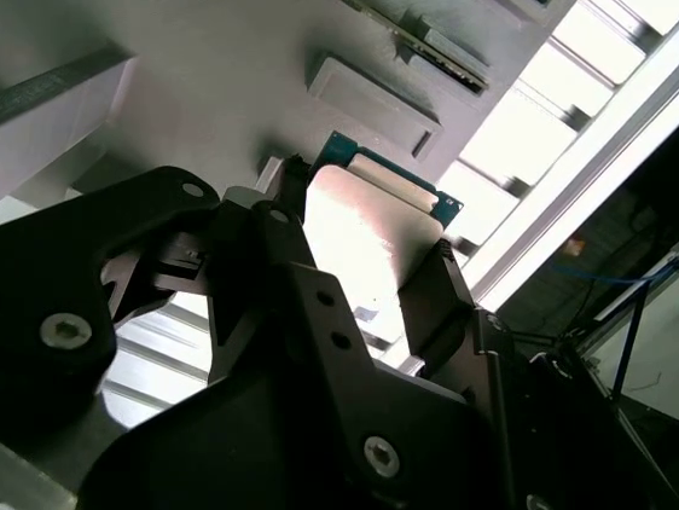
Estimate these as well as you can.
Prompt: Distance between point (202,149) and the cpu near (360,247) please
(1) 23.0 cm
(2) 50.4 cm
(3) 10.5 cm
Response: 3

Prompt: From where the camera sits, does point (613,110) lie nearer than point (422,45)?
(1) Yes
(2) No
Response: 2

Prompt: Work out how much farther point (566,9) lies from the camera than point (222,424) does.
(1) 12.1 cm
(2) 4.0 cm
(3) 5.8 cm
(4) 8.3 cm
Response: 1

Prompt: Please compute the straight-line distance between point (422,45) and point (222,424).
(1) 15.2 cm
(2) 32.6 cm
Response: 1

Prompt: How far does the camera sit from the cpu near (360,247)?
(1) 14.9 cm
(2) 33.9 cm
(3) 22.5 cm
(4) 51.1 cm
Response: 1

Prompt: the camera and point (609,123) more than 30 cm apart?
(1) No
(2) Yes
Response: 1

